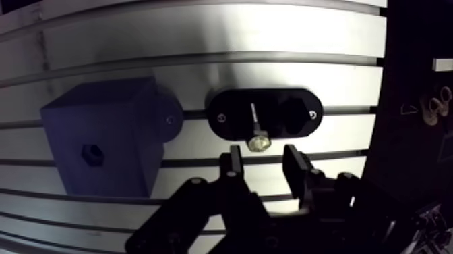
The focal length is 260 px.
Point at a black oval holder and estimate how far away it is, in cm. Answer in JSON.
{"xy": [293, 115], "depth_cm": 19.6}
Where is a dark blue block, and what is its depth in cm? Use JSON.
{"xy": [114, 115], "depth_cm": 15.6}
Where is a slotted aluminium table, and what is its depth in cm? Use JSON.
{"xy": [203, 31], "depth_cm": 20.0}
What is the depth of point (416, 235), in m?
0.082
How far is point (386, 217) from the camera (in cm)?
9.6
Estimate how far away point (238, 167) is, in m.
0.145
